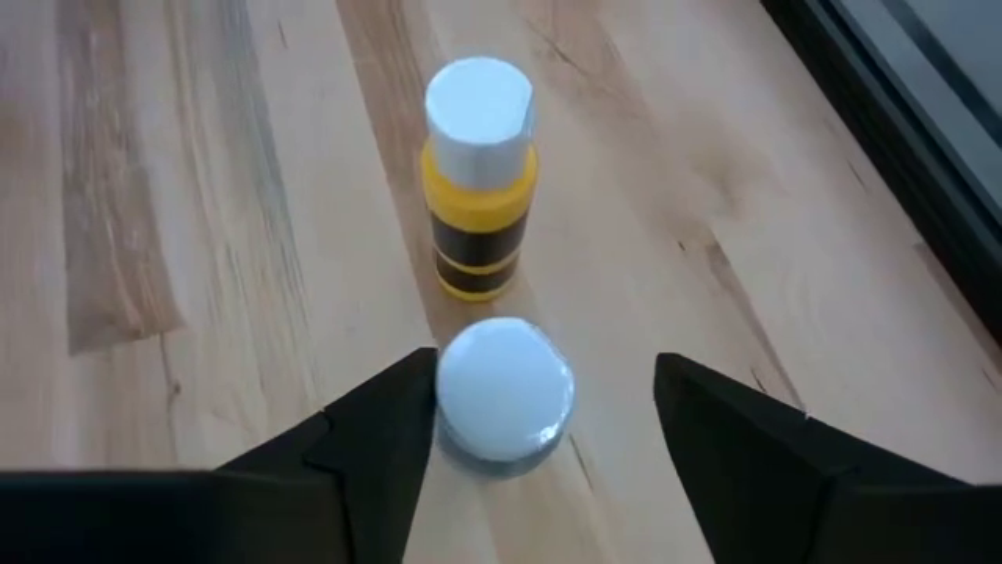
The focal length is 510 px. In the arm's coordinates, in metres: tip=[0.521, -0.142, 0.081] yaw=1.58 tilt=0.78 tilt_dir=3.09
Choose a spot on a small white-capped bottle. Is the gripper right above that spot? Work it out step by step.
Small white-capped bottle: at (501, 389)
Spot straight below the gripper: (551, 371)
Error right in the picture ≈ -0.011 m
Error up in the picture ≈ -0.007 m
Picture right, in the arm's axes = (cos(yaw), sin(yaw)) = (cos(1.58), sin(1.58)) = (-0.009, 1.000)
Picture up, in the arm's axes = (-sin(yaw), cos(yaw)) = (-1.000, -0.009)
Move = error right × picture right + error up × picture up = -0.011 × (-0.009, 1.000) + (-0.007) × (-1.000, -0.009) = (0.007, -0.011) m
Goal = tip + move = (0.521, -0.142) + (0.007, -0.011) = (0.528, -0.153) m
Distance to move = √(0.007² + (-0.011)²) = 0.013 m
Lined up (within 0.02 m)? 0.013 < 0.02, so yes
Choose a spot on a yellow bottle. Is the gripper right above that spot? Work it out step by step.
Yellow bottle: at (476, 195)
Spot straight below the gripper: (551, 371)
Error right in the picture ≈ -0.017 m
Error up in the picture ≈ 0.050 m
Picture right, in the arm's axes = (cos(yaw), sin(yaw)) = (cos(1.58), sin(1.58)) = (-0.009, 1.000)
Picture up, in the arm's axes = (-sin(yaw), cos(yaw)) = (-1.000, -0.009)
Move = error right × picture right + error up × picture up = -0.017 × (-0.009, 1.000) + 0.050 × (-1.000, -0.009) = (-0.050, -0.017) m
Goal = tip + move = (0.521, -0.142) + (-0.050, -0.017) = (0.471, -0.159) m
Distance to move = √((-0.050)² + (-0.017)²) = 0.053 m
Lined up (within 0.02 m)? 0.053 ≥ 0.02, so no
